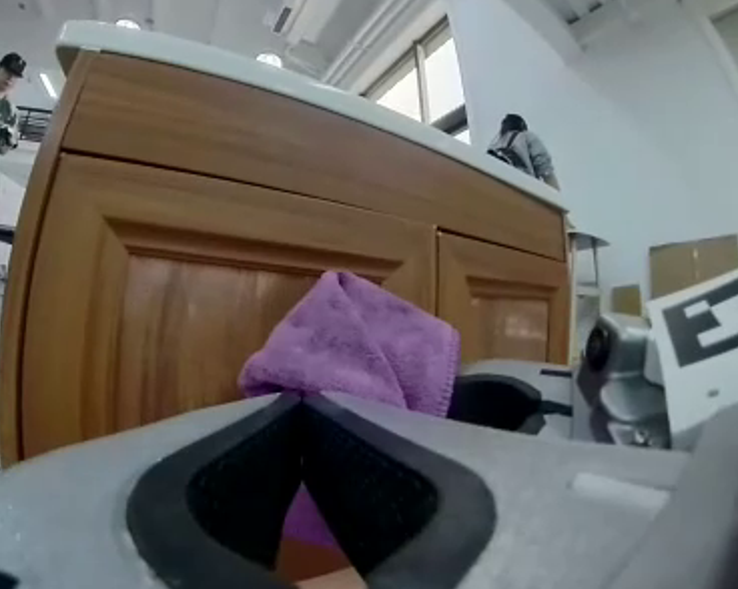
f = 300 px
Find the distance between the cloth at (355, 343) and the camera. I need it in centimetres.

Looks like 13.2 centimetres.

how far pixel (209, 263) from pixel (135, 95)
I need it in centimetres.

Estimated: 11.5 centimetres.

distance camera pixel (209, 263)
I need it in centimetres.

Estimated at 15.9 centimetres.

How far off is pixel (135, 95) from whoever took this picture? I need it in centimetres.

Looks like 11.9 centimetres.

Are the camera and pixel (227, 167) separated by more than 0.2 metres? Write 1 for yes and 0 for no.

0

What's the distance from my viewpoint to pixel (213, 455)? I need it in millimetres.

It's roughly 68 millimetres from the lens.

